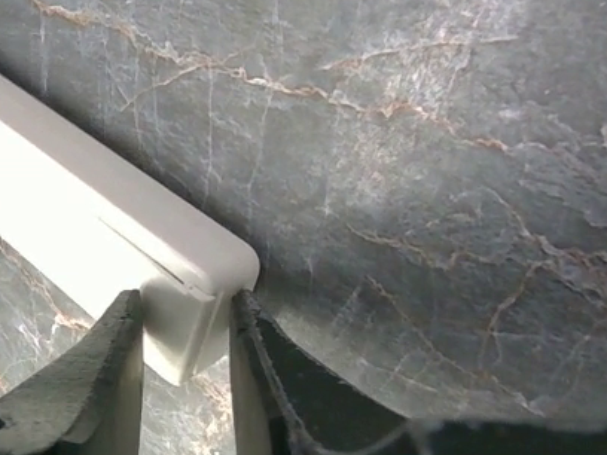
If I'm looking through this camera, how far away is the surface at (21, 182)? 15.8 cm
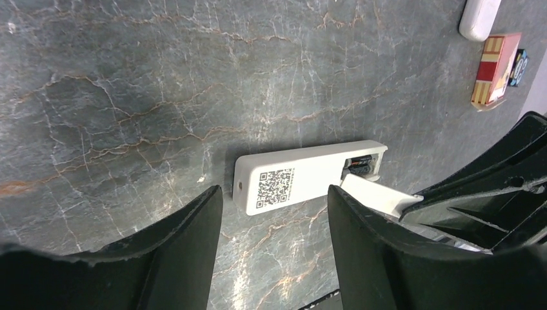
If I'm looking through this camera, how far away is the surface at (532, 88)? 59.5 cm
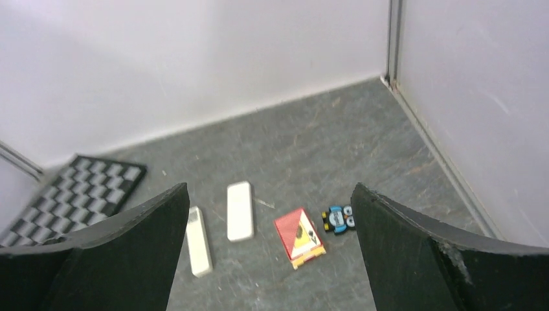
If I'm looking through this camera, how far away is the surface at (77, 155)? 88.6 cm
